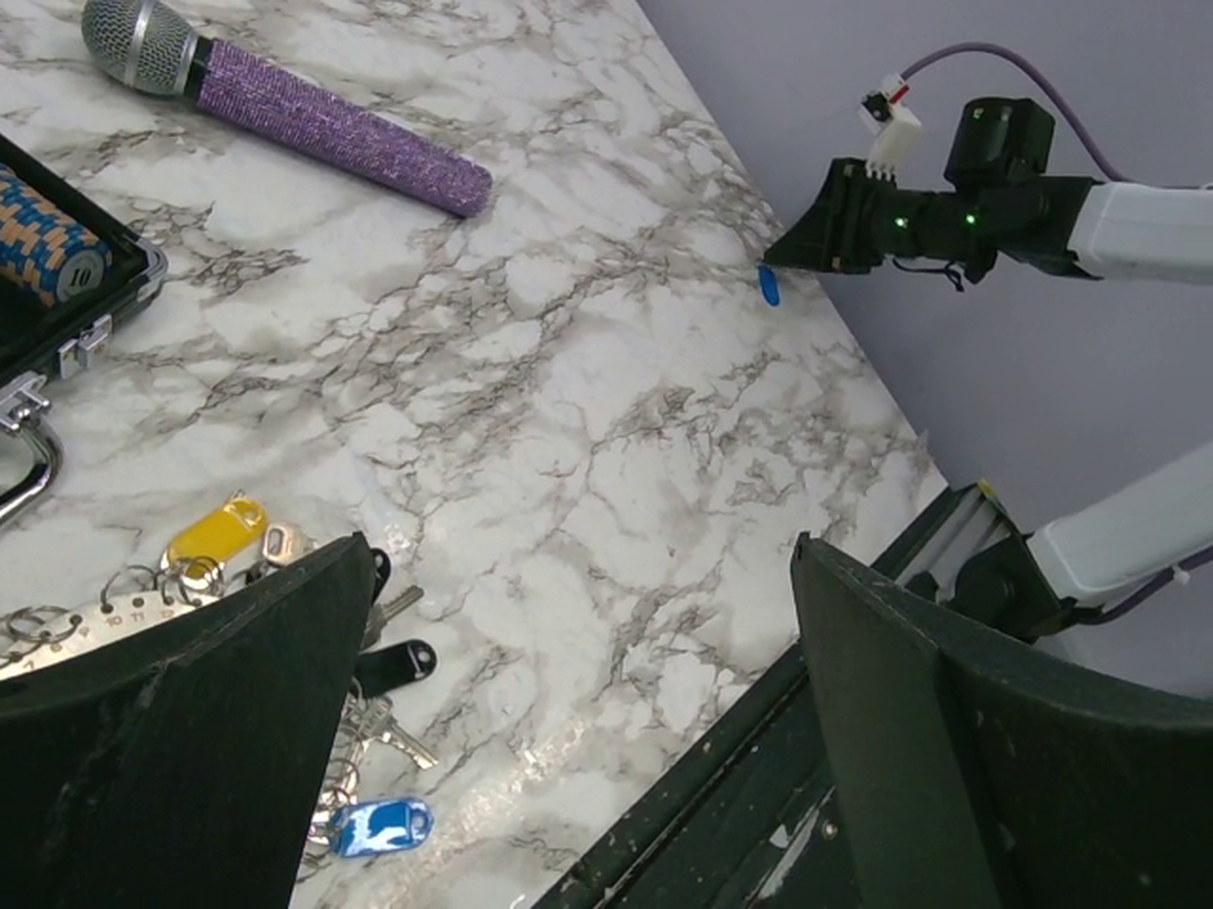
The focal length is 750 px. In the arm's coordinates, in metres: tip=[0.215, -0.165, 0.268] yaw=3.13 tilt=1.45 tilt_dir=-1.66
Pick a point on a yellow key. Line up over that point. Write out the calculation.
Yellow key: at (237, 521)
Where the gripper would land: (277, 754)
Gap right in the image ≈ -0.043 m
Gap up in the image ≈ 0.102 m
Image right, in the arm's axes = (cos(yaw), sin(yaw)) = (cos(3.13), sin(3.13)) = (-1.000, 0.012)
Image up, in the arm's axes = (-sin(yaw), cos(yaw)) = (-0.012, -1.000)
Move = gap right * image right + gap up * image up = -0.043 * (-1.000, 0.012) + 0.102 * (-0.012, -1.000) = (0.042, -0.103) m
Target = tip + move = (0.215, -0.165) + (0.042, -0.103) = (0.257, -0.268) m
Distance to move = sqrt(0.042^2 + (-0.103)^2) = 0.111 m
Lined up before the move (within 0.02 m)? 0.111 >= 0.02, so no
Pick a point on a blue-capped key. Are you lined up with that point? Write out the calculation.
Blue-capped key: at (372, 828)
Where the gripper would land: (277, 754)
Gap right in the image ≈ 0.046 m
Gap up in the image ≈ -0.027 m
Image right, in the arm's axes = (cos(yaw), sin(yaw)) = (cos(3.13), sin(3.13)) = (-1.000, 0.012)
Image up, in the arm's axes = (-sin(yaw), cos(yaw)) = (-0.012, -1.000)
Move = gap right * image right + gap up * image up = 0.046 * (-1.000, 0.012) + (-0.027) * (-0.012, -1.000) = (-0.046, 0.028) m
Target = tip + move = (0.215, -0.165) + (-0.046, 0.028) = (0.169, -0.137) m
Distance to move = sqrt((-0.046)^2 + 0.028^2) = 0.054 m
Lined up (within 0.02 m)? 0.054 >= 0.02, so no
